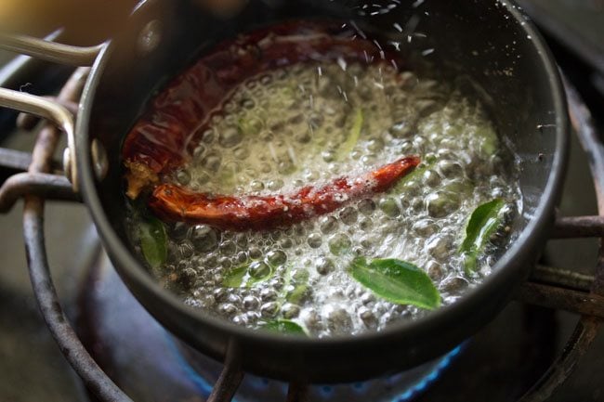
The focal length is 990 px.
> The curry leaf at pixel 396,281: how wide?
My estimate is 0.4 inches.
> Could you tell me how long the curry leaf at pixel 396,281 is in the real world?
I'd say 0.9 inches.
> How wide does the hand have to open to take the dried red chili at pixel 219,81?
I'd put it at 0.5 inches.
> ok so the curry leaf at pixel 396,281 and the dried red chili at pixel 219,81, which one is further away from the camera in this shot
The farther one is the dried red chili.
